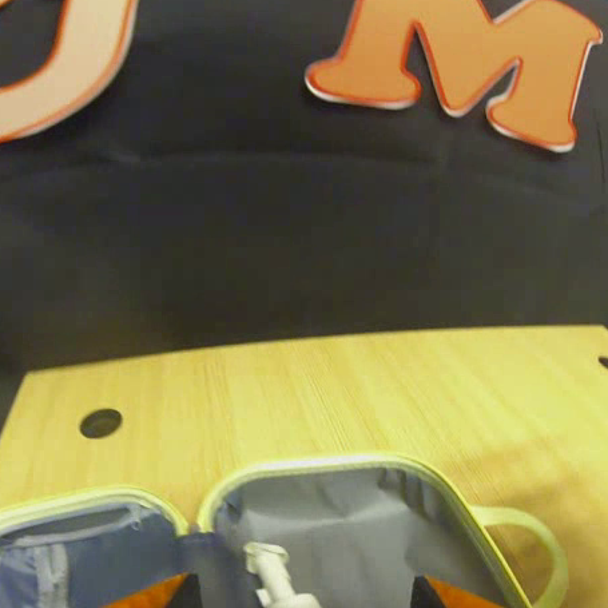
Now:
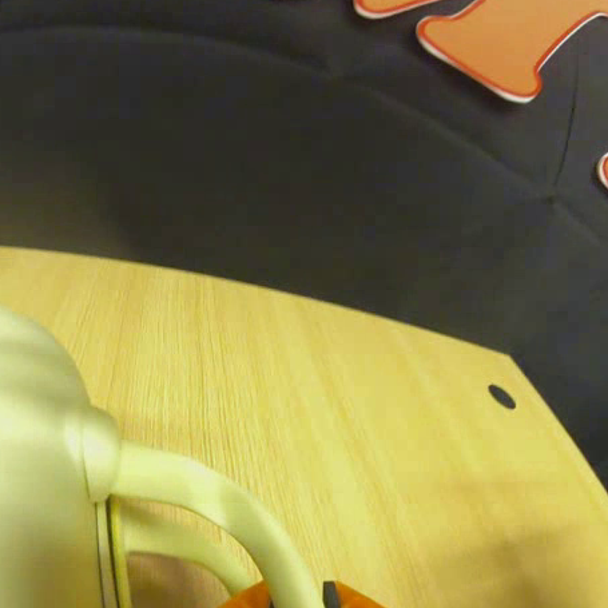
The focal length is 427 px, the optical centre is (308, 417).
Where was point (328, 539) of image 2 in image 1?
[542, 501]
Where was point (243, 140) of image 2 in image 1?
[388, 227]
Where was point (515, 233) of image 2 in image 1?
[585, 239]
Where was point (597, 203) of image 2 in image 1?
out of view
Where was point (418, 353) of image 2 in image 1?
[540, 348]
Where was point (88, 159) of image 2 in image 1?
[275, 264]
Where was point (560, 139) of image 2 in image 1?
[597, 163]
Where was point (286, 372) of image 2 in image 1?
[463, 391]
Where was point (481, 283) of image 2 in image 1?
[572, 283]
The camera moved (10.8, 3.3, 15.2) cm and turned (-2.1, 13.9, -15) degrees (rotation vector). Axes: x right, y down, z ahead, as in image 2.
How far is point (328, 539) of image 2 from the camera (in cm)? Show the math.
Same point in image 1: (542, 501)
Lens distortion: too large to triangulate
Depth ≈ 33.4 cm
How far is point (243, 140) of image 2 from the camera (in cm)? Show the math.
Same point in image 1: (388, 227)
Lens distortion: too large to triangulate
Depth ≈ 30.9 cm
